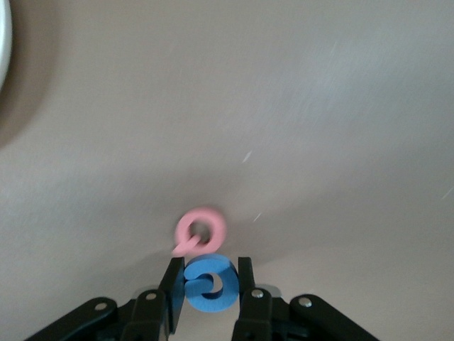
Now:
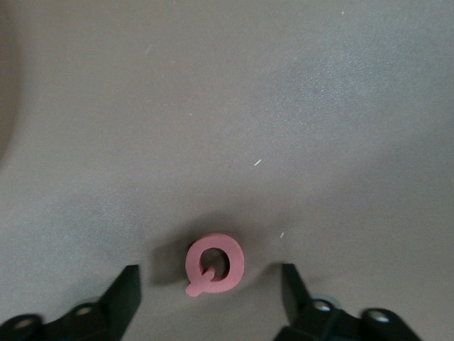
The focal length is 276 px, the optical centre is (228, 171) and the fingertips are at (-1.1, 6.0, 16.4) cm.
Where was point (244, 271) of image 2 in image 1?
[224, 239]
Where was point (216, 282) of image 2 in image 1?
[200, 246]
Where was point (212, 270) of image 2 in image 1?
[198, 237]
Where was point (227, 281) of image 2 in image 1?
[209, 246]
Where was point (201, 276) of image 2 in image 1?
[188, 241]
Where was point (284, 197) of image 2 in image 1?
[265, 187]
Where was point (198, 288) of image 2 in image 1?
[184, 250]
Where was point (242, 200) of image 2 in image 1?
[229, 185]
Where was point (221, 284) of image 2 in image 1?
[204, 248]
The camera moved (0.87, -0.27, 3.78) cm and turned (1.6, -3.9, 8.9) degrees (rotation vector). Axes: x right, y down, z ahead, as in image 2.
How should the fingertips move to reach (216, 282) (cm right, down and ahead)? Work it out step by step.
In image 1: (200, 246)
Lens distortion: small
Without the rotation = (200, 246) rotated by (-1.6, 3.9, -8.9) degrees = (231, 256)
Shift in y = 256 − 282 = -26 px
Pixels from centre = 256 − 171 = 85 px
Depth = (focal length × move down − pixels from centre × move ahead) / shift = (276 × (-0.27) − 85 × 3.78) / (-26) = (-74.52 − 321.3) / (-26) = -395.82 / (-26) = 15.2 cm
Right of the camera = (x − centre x) × depth / focal length = (216 − 228) × 15.2 / 276 = -0.7 cm
Down from the camera = (y − centre y) × depth / focal length = (282 − 171) × 15.2 / 276 = 6.1 cm
Offset = (right, down, depth) − fingertips = (-0.7, 6.1, 15.2) − (-1.1, 6.0, 16.4) = (0.4, 0.1, -1.2) cm
Between the fingers? yes
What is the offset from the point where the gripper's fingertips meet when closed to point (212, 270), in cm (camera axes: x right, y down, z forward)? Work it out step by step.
In image 1: (198, 237)
Lens distortion: small
Without the rotation = (198, 237) rotated by (-1.6, 3.9, -8.9) degrees = (228, 247)
Shift in y = 247 − 270 = -23 px
Pixels from centre = 247 − 171 = 76 px
Depth = (focal length × move down − pixels from centre × move ahead) / shift = (276 × (-0.27) − 76 × 3.78) / (-23) = (-74.52 − 287.28) / (-23) = -361.8 / (-23) = 15.7 cm
Right of the camera = (x − centre x) × depth / focal length = (212 − 228) × 15.7 / 276 = -0.9 cm
Down from the camera = (y − centre y) × depth / focal length = (270 − 171) × 15.7 / 276 = 5.6 cm
Offset = (right, down, depth) − fingertips = (-0.9, 5.6, 15.7) − (-1.1, 6.0, 16.4) = (0.2, -0.4, -0.7) cm
Between the fingers? yes
